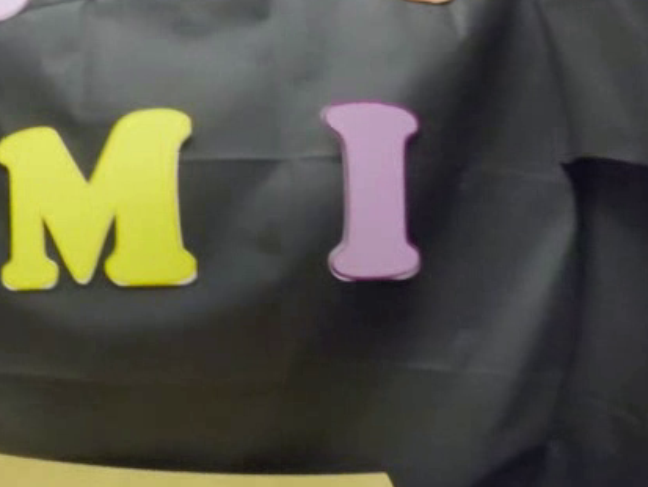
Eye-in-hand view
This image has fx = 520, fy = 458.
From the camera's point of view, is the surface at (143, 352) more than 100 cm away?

No

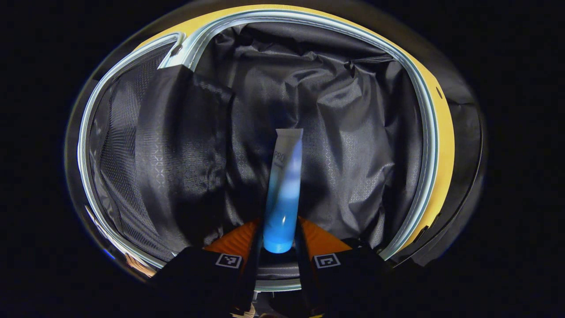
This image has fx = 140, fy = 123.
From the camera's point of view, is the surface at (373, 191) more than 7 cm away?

Yes

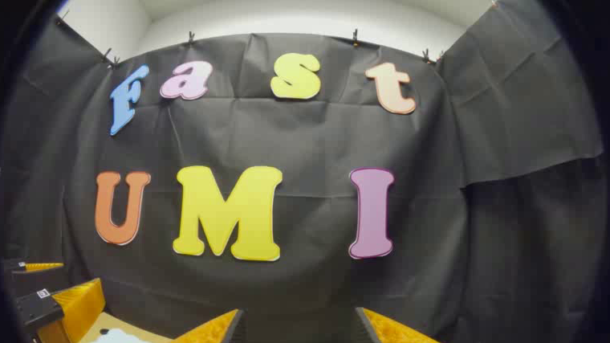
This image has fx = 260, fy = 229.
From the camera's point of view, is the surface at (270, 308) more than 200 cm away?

No

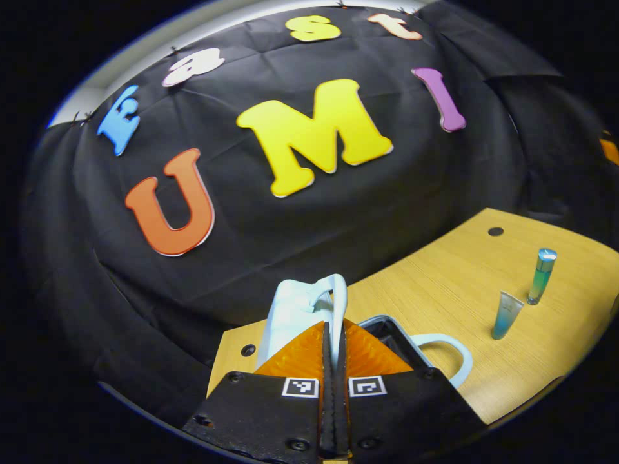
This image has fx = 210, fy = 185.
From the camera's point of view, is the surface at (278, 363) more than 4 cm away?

Yes

